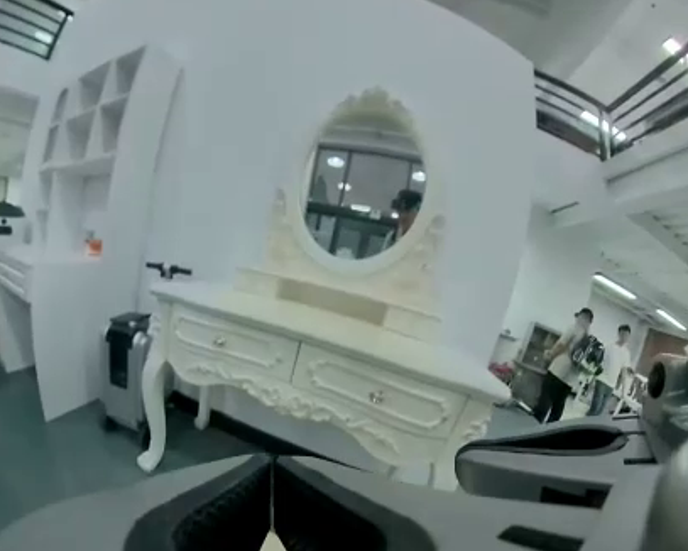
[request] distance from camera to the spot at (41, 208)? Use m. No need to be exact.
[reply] roughly 0.79 m
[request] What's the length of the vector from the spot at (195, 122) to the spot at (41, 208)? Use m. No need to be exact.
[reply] roughly 1.04 m
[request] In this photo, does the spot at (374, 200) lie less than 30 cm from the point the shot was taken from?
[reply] no
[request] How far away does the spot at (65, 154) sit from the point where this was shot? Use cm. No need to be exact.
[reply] roughly 80 cm
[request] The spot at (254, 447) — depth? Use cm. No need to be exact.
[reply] roughly 97 cm
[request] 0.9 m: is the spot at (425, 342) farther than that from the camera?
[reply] no
